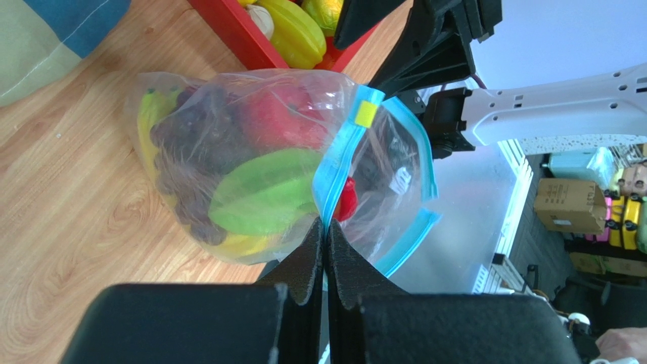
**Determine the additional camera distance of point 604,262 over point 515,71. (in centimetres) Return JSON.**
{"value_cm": 273}

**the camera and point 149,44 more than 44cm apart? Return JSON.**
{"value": false}

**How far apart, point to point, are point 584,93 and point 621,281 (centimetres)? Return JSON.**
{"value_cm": 439}

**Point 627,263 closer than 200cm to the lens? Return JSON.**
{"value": false}

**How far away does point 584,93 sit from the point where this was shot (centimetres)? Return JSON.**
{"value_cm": 34}

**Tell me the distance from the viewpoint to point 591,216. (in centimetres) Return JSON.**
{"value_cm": 279}

